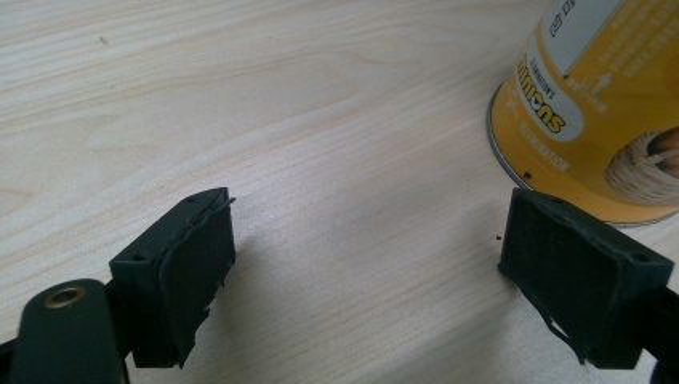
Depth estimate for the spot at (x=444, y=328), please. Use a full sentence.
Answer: Relative to the camera, the spot at (x=444, y=328) sits at a depth of 97 millimetres.
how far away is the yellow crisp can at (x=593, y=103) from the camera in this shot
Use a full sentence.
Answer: The yellow crisp can at (x=593, y=103) appears at a camera distance of 84 millimetres.
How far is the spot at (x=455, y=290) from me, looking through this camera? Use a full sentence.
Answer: The estimated depth of the spot at (x=455, y=290) from the camera is 102 millimetres.
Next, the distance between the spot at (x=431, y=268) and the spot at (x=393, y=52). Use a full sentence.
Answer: Measured point to point, the spot at (x=431, y=268) and the spot at (x=393, y=52) are 94 millimetres apart.
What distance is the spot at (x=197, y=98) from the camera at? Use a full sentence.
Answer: The spot at (x=197, y=98) is at a depth of 137 millimetres.
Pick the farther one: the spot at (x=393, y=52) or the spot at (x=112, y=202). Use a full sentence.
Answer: When the spot at (x=393, y=52) and the spot at (x=112, y=202) are compared by camera distance, the farther is the spot at (x=393, y=52).
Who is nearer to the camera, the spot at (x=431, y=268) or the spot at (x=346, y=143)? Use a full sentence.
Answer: Between the spot at (x=431, y=268) and the spot at (x=346, y=143), the lens is nearest to the spot at (x=431, y=268).
